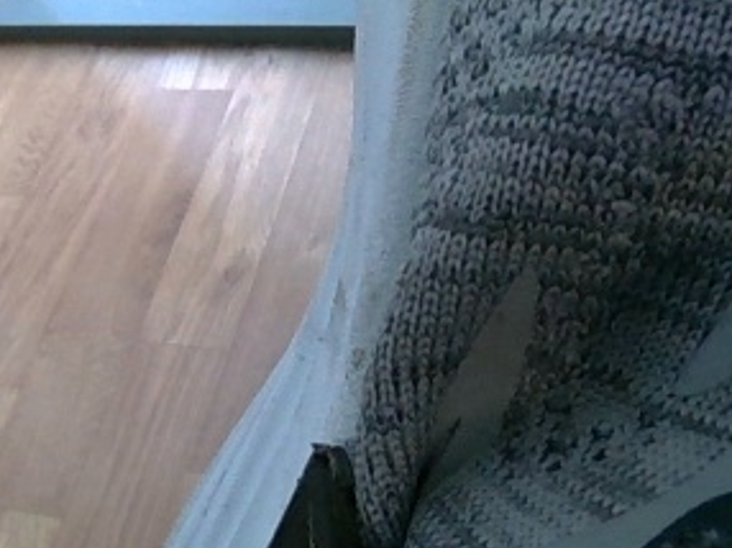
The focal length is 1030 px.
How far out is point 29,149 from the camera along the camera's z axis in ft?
3.817

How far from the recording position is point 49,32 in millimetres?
1244

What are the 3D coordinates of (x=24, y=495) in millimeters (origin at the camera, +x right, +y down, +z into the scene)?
(-313, 203, 914)

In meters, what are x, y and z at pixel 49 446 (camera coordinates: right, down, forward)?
(-0.296, 0.161, 0.936)

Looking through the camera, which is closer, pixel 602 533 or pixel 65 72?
pixel 602 533

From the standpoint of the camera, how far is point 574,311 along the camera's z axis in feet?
0.278

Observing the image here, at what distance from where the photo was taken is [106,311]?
39.75 inches

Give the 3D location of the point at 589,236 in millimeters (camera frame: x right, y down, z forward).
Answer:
(18, -3, 83)

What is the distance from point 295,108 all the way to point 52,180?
0.286 m

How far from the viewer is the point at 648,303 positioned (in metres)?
0.083

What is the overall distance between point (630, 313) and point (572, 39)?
0.022 m

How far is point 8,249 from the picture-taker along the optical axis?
1.085 metres

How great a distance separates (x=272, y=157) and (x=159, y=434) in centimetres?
32.2

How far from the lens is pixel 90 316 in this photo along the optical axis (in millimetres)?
1009

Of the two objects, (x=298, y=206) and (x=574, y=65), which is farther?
(x=298, y=206)

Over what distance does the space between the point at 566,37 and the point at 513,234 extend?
1.6 centimetres

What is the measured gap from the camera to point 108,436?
0.929m

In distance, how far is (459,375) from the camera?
86 mm

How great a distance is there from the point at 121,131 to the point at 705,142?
44.05 inches

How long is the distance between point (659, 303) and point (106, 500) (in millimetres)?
871

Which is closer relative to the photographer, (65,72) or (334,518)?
(334,518)
